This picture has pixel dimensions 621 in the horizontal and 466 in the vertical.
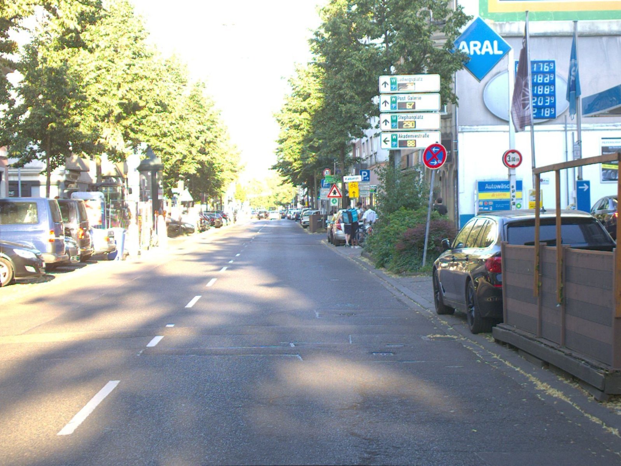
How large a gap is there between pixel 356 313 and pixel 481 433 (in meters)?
10.8

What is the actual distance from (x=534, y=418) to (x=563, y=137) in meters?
43.4

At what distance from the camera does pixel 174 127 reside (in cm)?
5704

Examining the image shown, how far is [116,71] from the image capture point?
5551 centimetres

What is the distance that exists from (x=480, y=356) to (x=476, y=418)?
165 inches

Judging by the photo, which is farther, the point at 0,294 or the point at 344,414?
the point at 0,294

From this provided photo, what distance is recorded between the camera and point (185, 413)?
10082mm

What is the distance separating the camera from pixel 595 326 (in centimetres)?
1123

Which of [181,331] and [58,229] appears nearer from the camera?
[181,331]

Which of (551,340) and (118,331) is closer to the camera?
(551,340)

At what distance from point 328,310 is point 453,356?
6402 millimetres

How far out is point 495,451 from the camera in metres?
8.52

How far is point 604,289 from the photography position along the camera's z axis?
10792 mm

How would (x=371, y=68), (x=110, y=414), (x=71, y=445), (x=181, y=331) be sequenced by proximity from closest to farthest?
(x=71, y=445) < (x=110, y=414) < (x=181, y=331) < (x=371, y=68)

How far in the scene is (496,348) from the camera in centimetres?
1490

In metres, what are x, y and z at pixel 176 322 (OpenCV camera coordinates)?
(-1.84, 1.22, 18.26)

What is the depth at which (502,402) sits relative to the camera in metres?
10.7

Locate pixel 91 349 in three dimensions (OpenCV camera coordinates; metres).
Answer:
(-2.49, 1.31, 15.08)

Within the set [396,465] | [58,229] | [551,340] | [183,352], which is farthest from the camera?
[58,229]

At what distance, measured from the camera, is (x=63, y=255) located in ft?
108

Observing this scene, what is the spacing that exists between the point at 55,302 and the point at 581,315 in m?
13.9

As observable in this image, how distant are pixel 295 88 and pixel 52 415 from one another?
57.7 meters

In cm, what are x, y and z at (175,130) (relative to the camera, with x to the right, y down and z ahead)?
(-585, -440, 5744)
